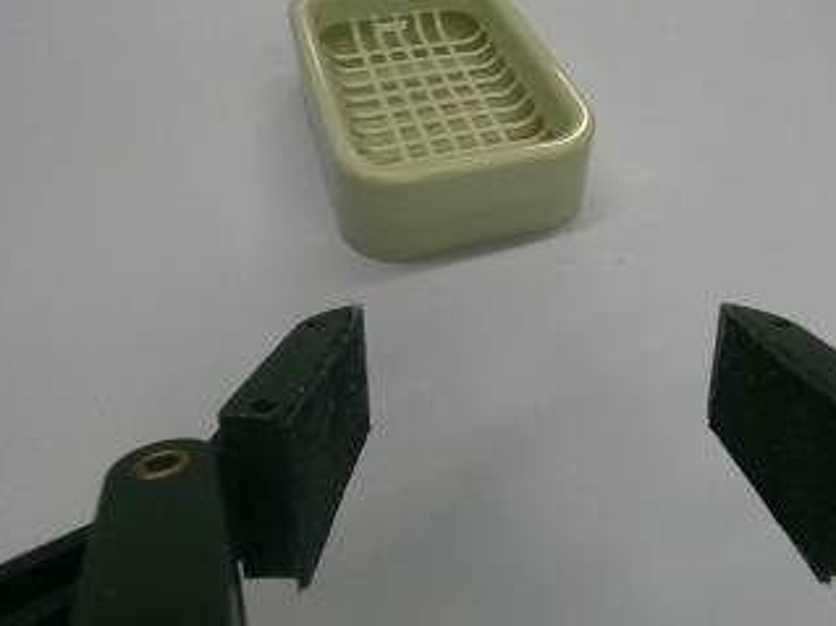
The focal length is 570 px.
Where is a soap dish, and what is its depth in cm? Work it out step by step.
Position in the image: (452, 121)
Edge pixels: (318, 137), (569, 82)
Apparent size = √((569 - 318)² + (137 - 82)²) = 257 px
Real size ≈ 8.5 cm
Distance from the camera = focal length · real size / apparent size = 570 · 8.5 / 257 = 18.9 cm
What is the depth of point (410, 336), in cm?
16.8
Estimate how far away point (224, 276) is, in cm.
17.8
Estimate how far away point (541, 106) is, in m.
0.198
